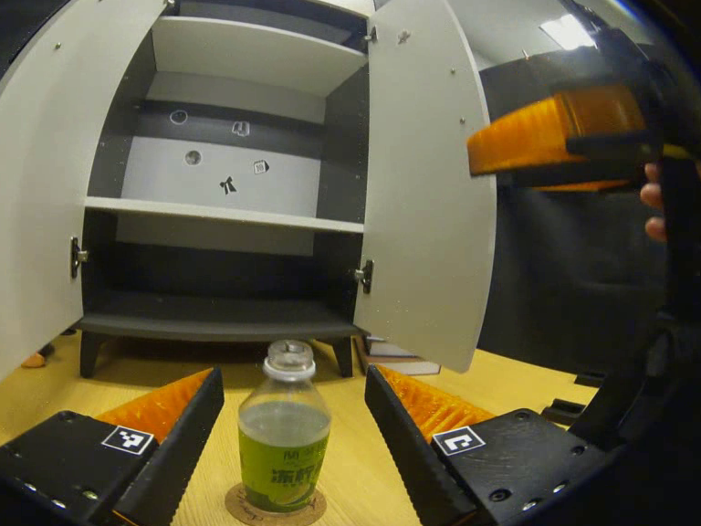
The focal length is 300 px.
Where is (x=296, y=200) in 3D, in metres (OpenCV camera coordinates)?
(-0.131, -0.174, 0.690)

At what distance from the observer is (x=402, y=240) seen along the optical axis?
0.399 m

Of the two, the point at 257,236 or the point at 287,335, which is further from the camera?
the point at 257,236

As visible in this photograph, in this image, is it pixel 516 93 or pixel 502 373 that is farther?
pixel 516 93

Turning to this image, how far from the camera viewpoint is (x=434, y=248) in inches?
13.68

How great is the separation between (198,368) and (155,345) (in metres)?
0.120

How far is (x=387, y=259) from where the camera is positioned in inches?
16.79

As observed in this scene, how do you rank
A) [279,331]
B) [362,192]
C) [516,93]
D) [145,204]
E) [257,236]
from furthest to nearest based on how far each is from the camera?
[516,93] → [257,236] → [362,192] → [279,331] → [145,204]

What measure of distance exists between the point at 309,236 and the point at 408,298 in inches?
13.69

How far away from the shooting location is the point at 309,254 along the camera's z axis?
67.0cm

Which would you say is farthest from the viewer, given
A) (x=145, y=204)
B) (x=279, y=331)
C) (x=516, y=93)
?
(x=516, y=93)

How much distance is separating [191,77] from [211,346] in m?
0.725

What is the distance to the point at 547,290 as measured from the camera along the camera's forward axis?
912 millimetres

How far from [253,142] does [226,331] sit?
0.500m

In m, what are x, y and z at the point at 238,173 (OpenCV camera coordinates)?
(-0.254, -0.236, 0.607)

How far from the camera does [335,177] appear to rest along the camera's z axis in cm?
61.8

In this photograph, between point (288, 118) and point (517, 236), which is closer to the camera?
point (288, 118)

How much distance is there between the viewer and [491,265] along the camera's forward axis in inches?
11.06

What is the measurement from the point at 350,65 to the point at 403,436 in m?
0.715

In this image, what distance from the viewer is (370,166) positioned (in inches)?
18.95

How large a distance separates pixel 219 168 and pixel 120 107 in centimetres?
29.5

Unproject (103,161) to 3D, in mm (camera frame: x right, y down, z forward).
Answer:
(-364, -171, 294)

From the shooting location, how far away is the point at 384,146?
1.446 ft
